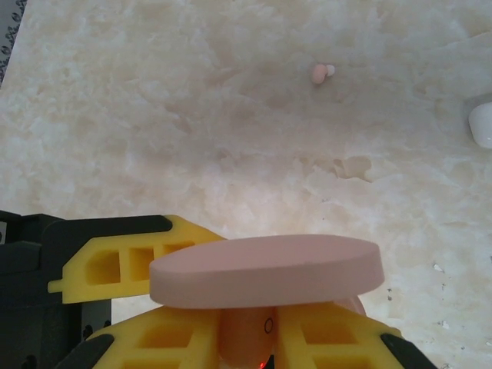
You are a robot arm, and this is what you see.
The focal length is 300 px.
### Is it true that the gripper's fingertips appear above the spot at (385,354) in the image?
Yes.

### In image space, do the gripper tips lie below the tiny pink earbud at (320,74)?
Yes.

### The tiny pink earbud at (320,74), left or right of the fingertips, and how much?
8.3 cm to the right.

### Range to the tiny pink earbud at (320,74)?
33.6 cm.

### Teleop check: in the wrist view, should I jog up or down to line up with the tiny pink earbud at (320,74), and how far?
4.0 cm up.

